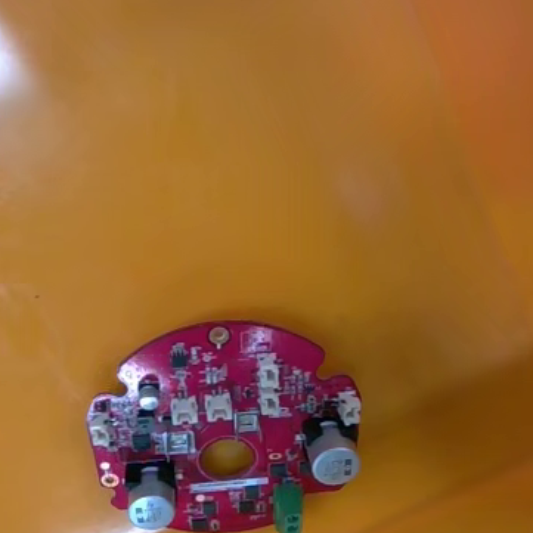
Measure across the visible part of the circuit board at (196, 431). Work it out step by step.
Physical size: about 9.0 cm
Edges: (93, 450), (359, 402)
Size in pixels = sqrt((359 - 93)^2 + (450 - 402)^2) = 270 px
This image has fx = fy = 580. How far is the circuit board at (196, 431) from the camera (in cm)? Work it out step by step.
Distance = focal length * physical size / size in pixels = 580 * 9.0 / 270 = 19.3 cm
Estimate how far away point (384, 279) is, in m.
0.19
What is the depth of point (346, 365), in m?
0.20
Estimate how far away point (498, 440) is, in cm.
21.1
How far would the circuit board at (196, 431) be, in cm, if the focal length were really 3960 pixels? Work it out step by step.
Distance = focal length * physical size / size in pixels = 3960 * 9.0 / 270 = 132.0 cm
